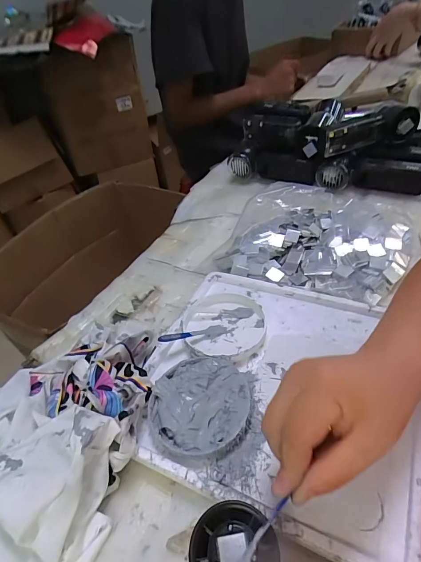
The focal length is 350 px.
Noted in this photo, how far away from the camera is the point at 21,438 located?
1.078 ft

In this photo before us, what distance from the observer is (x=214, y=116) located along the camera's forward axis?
966mm

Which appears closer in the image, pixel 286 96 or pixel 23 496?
pixel 23 496

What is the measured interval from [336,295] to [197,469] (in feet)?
0.848

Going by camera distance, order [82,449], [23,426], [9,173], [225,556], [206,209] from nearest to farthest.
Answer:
[225,556] < [82,449] < [23,426] < [206,209] < [9,173]

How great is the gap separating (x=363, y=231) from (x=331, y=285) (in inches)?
4.23

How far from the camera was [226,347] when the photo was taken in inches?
15.76

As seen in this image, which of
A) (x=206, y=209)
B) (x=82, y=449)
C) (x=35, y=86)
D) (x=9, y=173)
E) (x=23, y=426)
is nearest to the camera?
(x=82, y=449)

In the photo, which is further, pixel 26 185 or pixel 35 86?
pixel 26 185

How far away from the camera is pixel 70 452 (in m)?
0.275

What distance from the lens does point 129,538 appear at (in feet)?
0.941

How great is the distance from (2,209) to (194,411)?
1.519 metres

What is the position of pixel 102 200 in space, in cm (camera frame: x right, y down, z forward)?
(-30.8, -22.9, 99.7)

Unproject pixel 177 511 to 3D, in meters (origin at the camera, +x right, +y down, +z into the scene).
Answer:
(-0.028, 0.196, 0.298)

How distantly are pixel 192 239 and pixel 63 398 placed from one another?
0.330m

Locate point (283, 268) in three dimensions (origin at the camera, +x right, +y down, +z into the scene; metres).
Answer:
(0.104, -0.017, 0.499)

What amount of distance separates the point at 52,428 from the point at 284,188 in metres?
0.441

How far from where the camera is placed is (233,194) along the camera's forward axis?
650 millimetres

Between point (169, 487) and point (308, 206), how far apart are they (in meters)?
0.429

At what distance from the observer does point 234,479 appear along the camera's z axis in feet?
0.975

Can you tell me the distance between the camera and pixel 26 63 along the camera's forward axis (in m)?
1.213

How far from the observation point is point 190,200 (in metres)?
0.672

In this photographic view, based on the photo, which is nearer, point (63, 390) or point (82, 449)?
point (82, 449)
